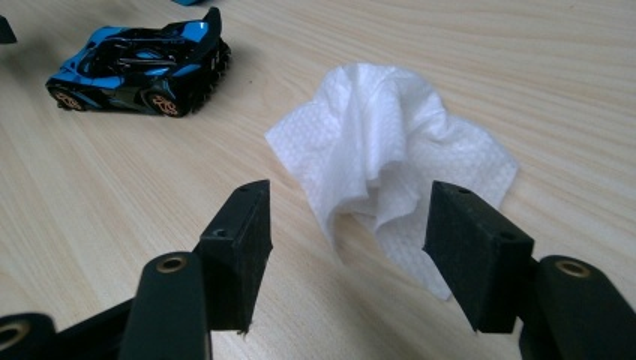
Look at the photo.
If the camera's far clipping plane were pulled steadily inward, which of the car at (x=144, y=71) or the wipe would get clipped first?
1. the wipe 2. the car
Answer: 2.
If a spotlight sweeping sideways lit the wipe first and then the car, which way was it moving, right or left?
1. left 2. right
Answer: 1.
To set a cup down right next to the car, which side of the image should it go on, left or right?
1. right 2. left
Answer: 2.
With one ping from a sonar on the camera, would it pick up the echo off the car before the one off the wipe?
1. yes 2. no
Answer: 2.
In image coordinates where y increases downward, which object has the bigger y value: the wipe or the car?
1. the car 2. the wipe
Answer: 2.
